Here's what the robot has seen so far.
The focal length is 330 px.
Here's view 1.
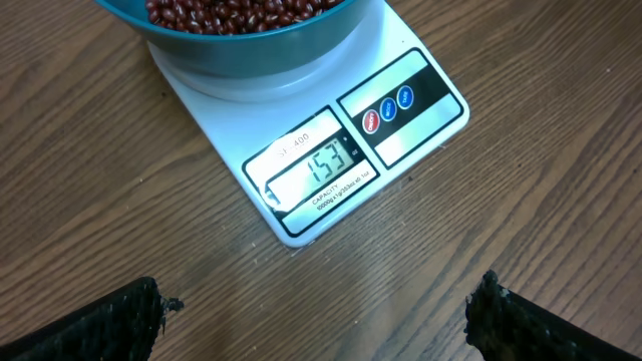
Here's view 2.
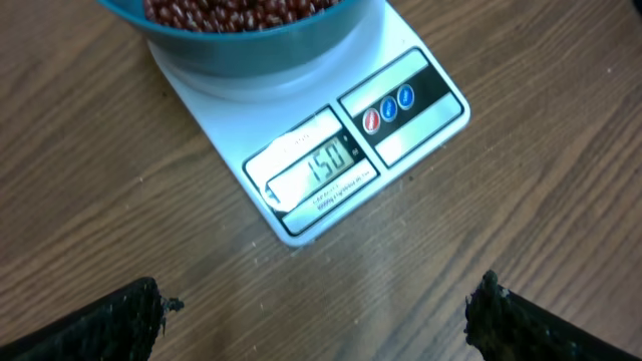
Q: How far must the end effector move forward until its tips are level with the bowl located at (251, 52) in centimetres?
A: 7.9 cm.
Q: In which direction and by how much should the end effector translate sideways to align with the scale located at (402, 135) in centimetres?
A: Right 5.2 cm.
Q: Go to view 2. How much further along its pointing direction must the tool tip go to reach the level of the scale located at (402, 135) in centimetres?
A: 13.0 cm.
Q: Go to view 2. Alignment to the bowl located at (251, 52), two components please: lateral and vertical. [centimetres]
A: Left 3.0 cm and up 6.1 cm.
